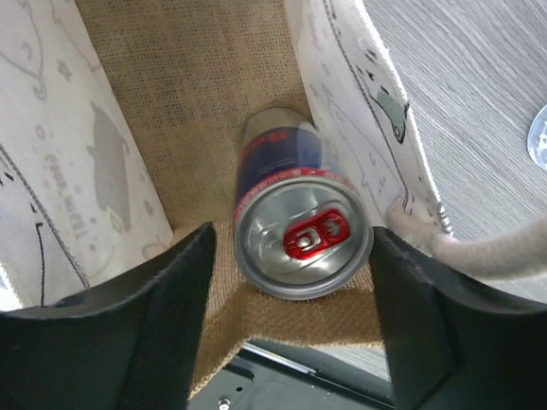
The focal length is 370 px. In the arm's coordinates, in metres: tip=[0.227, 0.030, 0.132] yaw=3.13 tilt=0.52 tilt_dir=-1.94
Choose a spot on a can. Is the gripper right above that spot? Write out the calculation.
Can: at (304, 237)
Going straight down, the gripper lands at: (295, 230)
Offset right in the picture ≈ 0.000 m
Offset up in the picture ≈ 0.008 m
Picture right, in the arm's axes = (cos(yaw), sin(yaw)) = (cos(3.13), sin(3.13)) = (-1.000, 0.012)
Picture up, in the arm's axes = (-sin(yaw), cos(yaw)) = (-0.012, -1.000)
Move = offset right * picture right + offset up * picture up = 0.000 * (-1.000, 0.012) + 0.008 * (-0.012, -1.000) = (0.000, -0.008) m
Goal = tip + move = (0.227, 0.030) + (0.000, -0.008) = (0.227, 0.022) m
Length of the move = sqrt(0.000^2 + (-0.008)^2) = 0.008 m
Lined up (within 0.02 m)? 0.008 < 0.02, so yes
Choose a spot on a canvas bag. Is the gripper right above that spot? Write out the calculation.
Canvas bag: at (194, 43)
Going straight down, the gripper lands at: (295, 230)
Offset right in the picture ≈ -0.039 m
Offset up in the picture ≈ 0.068 m
Picture right, in the arm's axes = (cos(yaw), sin(yaw)) = (cos(3.13), sin(3.13)) = (-1.000, 0.012)
Picture up, in the arm's axes = (-sin(yaw), cos(yaw)) = (-0.012, -1.000)
Move = offset right * picture right + offset up * picture up = -0.039 * (-1.000, 0.012) + 0.068 * (-0.012, -1.000) = (0.038, -0.068) m
Goal = tip + move = (0.227, 0.030) + (0.038, -0.068) = (0.265, -0.038) m
Length of the move = sqrt(0.038^2 + (-0.068)^2) = 0.078 m
Lined up (within 0.02 m)? 0.078 >= 0.02, so no
